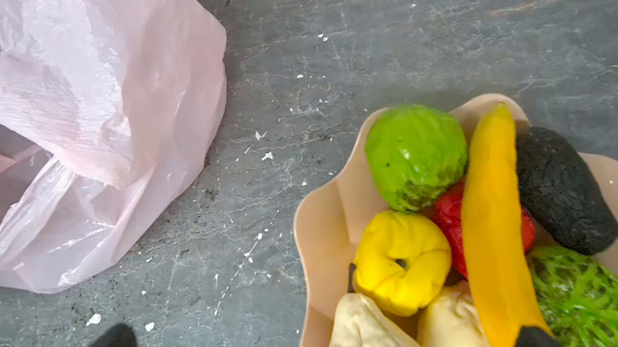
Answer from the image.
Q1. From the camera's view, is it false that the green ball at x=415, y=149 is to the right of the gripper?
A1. no

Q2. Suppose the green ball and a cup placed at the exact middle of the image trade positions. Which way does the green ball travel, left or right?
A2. left

